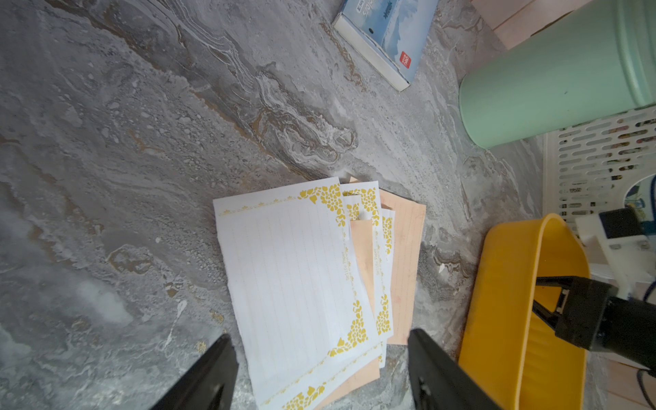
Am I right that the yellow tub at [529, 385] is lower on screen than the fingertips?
Yes.
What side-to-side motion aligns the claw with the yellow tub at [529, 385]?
27.6 centimeters to the right to line up with the yellow tub at [529, 385].
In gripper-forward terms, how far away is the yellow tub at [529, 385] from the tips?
Something like 11.0 centimeters.
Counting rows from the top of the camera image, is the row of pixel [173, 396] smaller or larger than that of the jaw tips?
The row number is larger for pixel [173, 396].
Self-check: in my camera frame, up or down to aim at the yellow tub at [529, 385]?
Nudge it down.
